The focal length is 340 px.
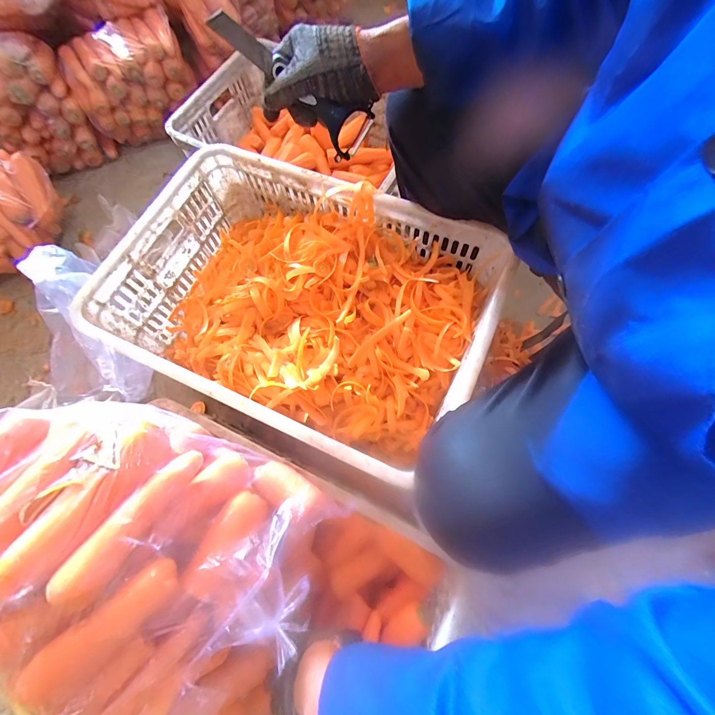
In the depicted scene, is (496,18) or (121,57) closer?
(496,18)

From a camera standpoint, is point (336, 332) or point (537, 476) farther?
point (336, 332)

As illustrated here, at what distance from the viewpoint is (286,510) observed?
396 mm

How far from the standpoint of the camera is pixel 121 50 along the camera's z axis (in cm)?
104.7

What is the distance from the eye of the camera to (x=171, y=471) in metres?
0.37

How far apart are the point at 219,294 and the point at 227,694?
603mm

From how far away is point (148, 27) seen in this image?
41.50 inches

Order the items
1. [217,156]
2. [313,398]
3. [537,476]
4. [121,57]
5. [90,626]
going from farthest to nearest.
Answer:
1. [121,57]
2. [217,156]
3. [313,398]
4. [90,626]
5. [537,476]

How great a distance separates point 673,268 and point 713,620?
0.557ft

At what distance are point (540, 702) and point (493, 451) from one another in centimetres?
14.8

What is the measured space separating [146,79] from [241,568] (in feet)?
4.59

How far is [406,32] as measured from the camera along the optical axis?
1.115ft

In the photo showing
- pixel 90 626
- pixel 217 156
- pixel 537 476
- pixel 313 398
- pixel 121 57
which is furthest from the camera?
pixel 121 57

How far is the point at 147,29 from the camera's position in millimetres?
1053

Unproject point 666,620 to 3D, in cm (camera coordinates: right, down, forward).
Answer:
(15.2, 12.9, 16.5)

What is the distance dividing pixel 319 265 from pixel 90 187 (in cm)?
99.2

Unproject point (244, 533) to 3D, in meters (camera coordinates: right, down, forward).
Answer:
(-0.125, 0.194, 0.371)

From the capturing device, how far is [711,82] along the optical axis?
0.16 meters

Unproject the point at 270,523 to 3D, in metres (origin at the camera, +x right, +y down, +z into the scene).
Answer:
(-0.100, 0.191, 0.386)

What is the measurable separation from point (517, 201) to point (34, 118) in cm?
141.9

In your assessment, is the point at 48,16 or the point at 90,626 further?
the point at 48,16

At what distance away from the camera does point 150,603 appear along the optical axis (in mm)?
328

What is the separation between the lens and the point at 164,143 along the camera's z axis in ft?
3.83
